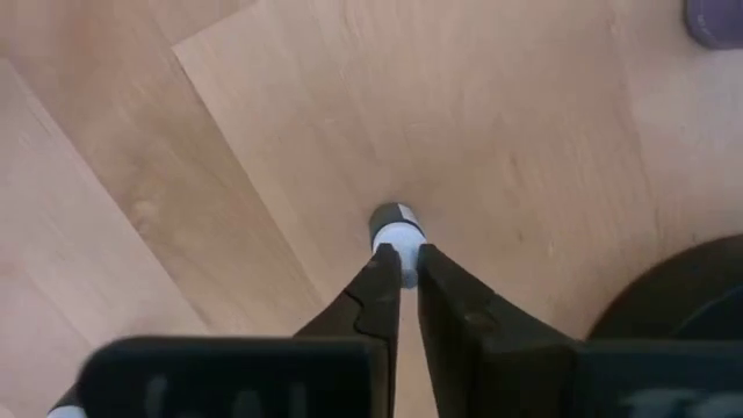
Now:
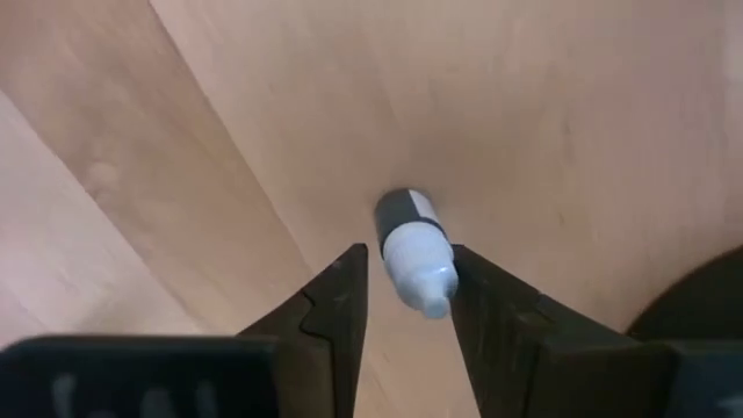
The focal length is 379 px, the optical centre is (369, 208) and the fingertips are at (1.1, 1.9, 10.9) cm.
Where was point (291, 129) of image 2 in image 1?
[296, 168]
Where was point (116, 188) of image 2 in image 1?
[154, 221]
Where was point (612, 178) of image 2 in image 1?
[556, 200]
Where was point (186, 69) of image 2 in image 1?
[214, 125]
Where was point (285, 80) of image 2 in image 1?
[290, 132]
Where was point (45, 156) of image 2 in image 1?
[101, 197]
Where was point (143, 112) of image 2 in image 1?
[180, 159]
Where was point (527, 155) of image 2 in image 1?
[485, 182]
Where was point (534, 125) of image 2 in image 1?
[488, 159]
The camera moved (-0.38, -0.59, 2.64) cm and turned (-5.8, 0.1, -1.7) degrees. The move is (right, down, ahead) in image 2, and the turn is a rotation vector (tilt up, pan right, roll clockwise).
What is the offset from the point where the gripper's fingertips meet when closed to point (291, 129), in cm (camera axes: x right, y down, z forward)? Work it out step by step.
Match in image 1: (296, 168)
Lens distortion: small
Corrected for the turn = (296, 168) rotated by (5.8, -0.1, 1.7) degrees = (296, 126)
Disparity in x = 296 - 291 = 5 px, too small to triangulate
Estimated depth ≈ 10.8 cm
Right of the camera = (x - centre x) × depth / focal length = (291 - 369) × 10.8 / 379 = -2.2 cm
Down from the camera = (y - centre y) × depth / focal length = (129 - 208) × 10.8 / 379 = -2.3 cm
Offset = (right, down, depth) - fingertips = (-2.2, -2.3, 10.8) - (1.1, 1.9, 10.9) = (-3.3, -4.2, -0.1) cm
If I closed now, would that point be between the fingertips? no
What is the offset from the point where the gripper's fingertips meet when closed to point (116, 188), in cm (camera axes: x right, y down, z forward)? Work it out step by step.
Match in image 1: (154, 221)
Lens distortion: small
Corrected for the turn = (154, 221) rotated by (5.8, -0.1, 1.7) degrees = (153, 176)
Disparity in x = 153 - 116 = 37 px
Pixels from centre = 153 - 369 = -216 px
Depth = (focal length × move right - pixels from centre × move ahead) / disparity = (379 × (-0.38) - (-216) × 2.64) / 37 = (-144.02 - (-570.24)) / 37 = 426.22 / 37 = 11.5 cm
Right of the camera = (x - centre x) × depth / focal length = (116 - 369) × 11.5 / 379 = -7.7 cm
Down from the camera = (y - centre y) × depth / focal length = (188 - 208) × 11.5 / 379 = -0.6 cm
Offset = (right, down, depth) - fingertips = (-7.7, -0.6, 11.5) - (1.1, 1.9, 10.9) = (-8.8, -2.5, 0.6) cm
If I closed now, would that point be between the fingertips? no
